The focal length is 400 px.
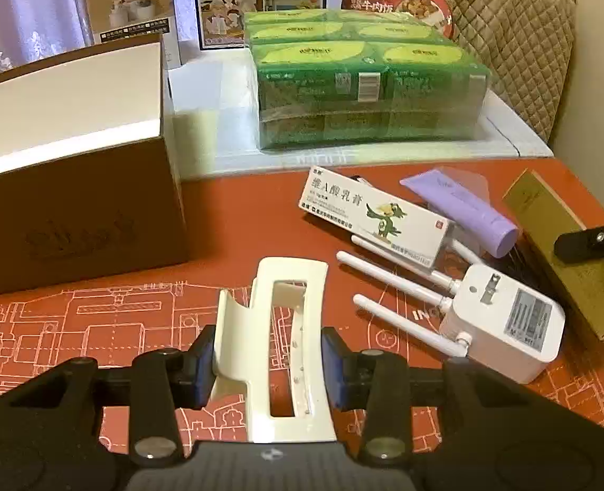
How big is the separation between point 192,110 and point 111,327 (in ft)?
1.053

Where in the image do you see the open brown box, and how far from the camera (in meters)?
[19, 199], 0.217 meters

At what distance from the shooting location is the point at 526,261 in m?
0.300

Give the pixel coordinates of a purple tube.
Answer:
(468,210)

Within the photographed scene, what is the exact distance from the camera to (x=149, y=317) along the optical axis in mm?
273

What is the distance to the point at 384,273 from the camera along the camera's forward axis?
0.287 metres

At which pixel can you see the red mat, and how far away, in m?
[72,305], 0.273 m

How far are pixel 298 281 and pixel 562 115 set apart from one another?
1086 mm

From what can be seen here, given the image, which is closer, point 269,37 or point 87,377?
point 87,377

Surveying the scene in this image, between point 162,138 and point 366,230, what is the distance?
16.6 centimetres

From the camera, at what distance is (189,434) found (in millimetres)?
215

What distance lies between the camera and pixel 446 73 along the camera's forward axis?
0.378 m

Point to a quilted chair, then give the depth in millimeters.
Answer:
(510, 30), 690 millimeters

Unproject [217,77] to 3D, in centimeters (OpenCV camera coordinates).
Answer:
(-12.6, -25.7, 55.3)

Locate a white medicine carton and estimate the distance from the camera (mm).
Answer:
(376, 215), 301 mm

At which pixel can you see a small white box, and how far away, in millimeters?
(130, 4), 468 millimeters

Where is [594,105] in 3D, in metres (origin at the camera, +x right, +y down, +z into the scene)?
(0.757, -0.347, 0.755)

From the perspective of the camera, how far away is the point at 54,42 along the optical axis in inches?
49.19

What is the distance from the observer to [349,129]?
41.1 centimetres

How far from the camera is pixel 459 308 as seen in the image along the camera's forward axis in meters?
0.248

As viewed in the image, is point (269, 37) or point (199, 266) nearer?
point (199, 266)

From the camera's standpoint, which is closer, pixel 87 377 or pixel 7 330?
pixel 87 377

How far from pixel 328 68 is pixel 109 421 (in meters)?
0.357
